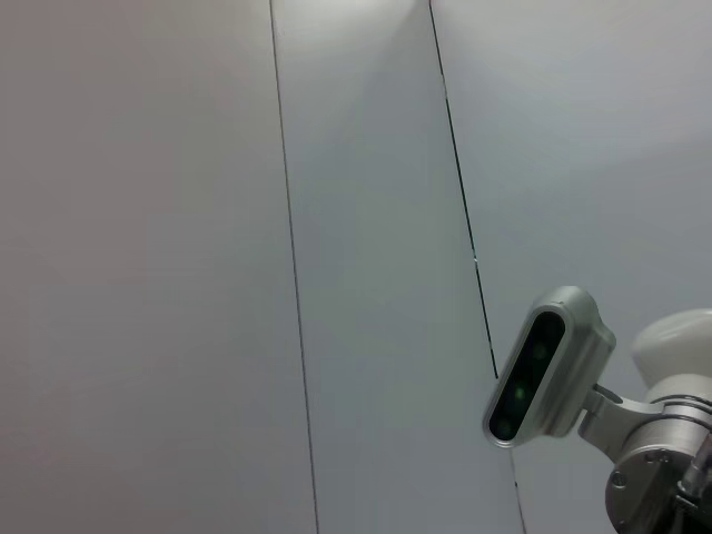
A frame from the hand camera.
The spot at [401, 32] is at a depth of 39 inches.
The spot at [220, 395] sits 23 inches from the camera.
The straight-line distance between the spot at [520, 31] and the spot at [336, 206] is 16 inches.
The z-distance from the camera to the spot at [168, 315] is 22 inches.
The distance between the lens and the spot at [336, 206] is 31 inches.
